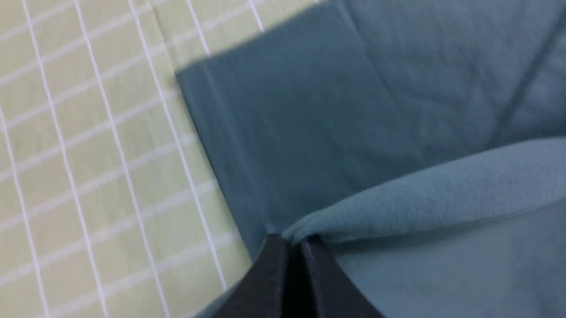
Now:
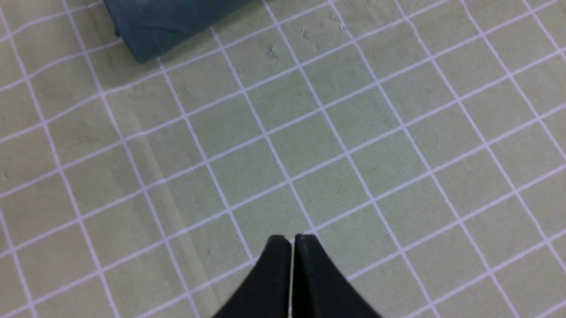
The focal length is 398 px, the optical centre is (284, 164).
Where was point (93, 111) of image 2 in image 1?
out of view
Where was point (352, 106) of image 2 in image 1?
out of view
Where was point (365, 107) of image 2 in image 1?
out of view
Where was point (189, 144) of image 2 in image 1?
out of view
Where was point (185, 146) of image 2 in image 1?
out of view
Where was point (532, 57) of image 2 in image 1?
out of view
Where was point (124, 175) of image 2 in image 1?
out of view
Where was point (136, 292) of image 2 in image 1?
out of view
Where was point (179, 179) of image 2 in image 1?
out of view
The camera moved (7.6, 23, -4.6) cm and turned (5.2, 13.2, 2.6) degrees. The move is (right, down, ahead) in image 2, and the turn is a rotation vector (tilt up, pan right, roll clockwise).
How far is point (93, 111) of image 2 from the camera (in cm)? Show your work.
Match in image 1: out of view, so can't triangulate
Depth ≈ 29.8 cm
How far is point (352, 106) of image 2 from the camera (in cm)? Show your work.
Match in image 1: out of view, so can't triangulate
Depth ≈ 30.4 cm
